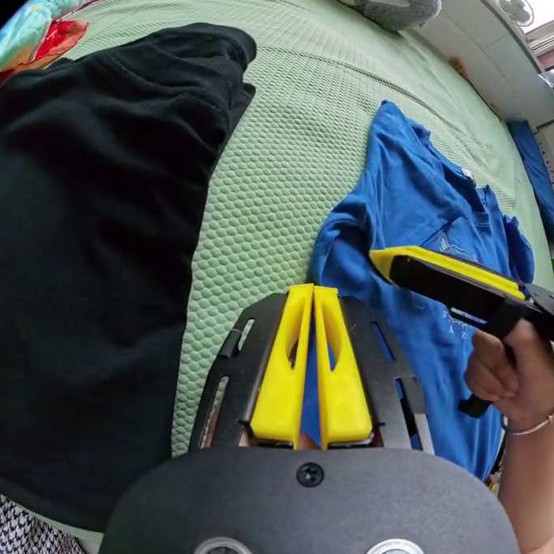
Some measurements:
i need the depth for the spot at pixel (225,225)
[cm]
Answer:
About 15.9 centimetres.
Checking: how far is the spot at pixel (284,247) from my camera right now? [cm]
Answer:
Depth: 17.2 centimetres.
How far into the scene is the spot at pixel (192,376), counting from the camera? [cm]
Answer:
Depth: 14.1 centimetres.
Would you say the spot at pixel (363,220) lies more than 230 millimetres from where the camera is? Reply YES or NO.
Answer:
NO
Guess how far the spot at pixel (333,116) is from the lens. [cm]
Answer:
The depth is 20.9 centimetres.
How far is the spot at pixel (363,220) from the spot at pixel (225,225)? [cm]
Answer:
It comes to 10.8 centimetres.
